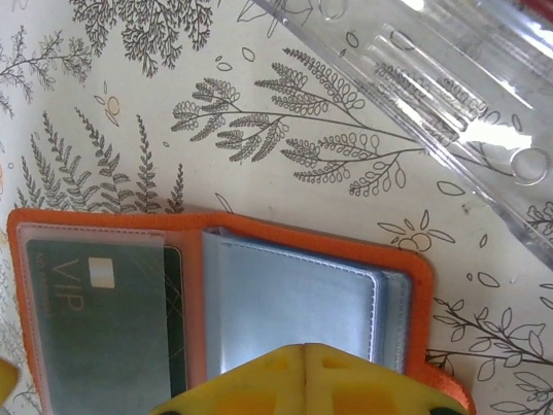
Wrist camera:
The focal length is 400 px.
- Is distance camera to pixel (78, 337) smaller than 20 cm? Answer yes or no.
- Yes.
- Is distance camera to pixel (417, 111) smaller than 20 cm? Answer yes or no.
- Yes.
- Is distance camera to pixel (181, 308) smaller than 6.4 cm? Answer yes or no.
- No.
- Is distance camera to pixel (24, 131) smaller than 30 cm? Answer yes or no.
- Yes.
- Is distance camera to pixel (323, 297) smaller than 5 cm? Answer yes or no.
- No.
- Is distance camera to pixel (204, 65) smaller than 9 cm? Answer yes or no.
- No.
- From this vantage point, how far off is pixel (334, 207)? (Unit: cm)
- 11.4 cm.
